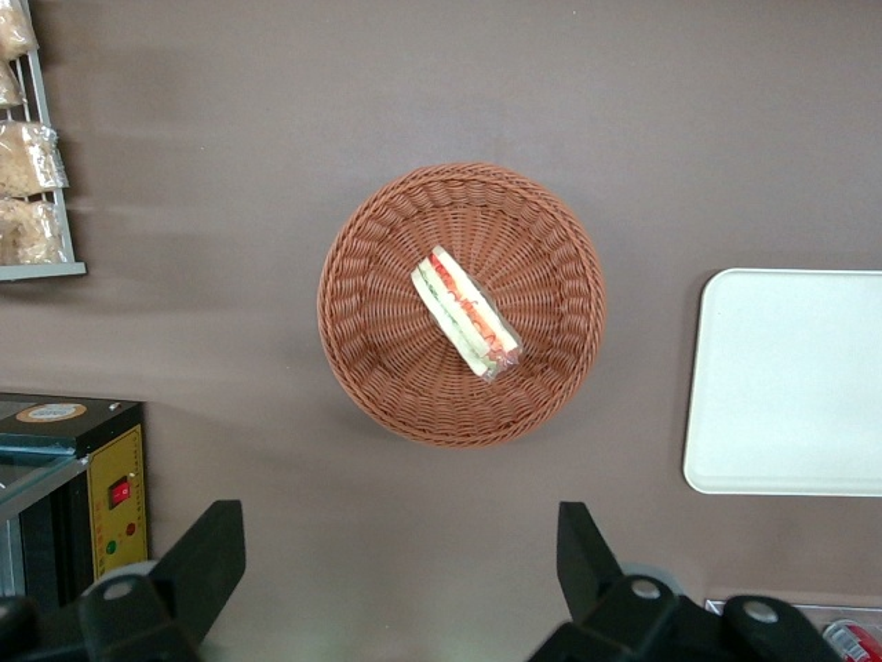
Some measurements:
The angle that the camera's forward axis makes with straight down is 10°.
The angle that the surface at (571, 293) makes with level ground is 58°.
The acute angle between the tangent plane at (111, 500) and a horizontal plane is 89°.
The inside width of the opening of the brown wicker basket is 27.5 centimeters.
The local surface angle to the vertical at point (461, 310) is 49°.
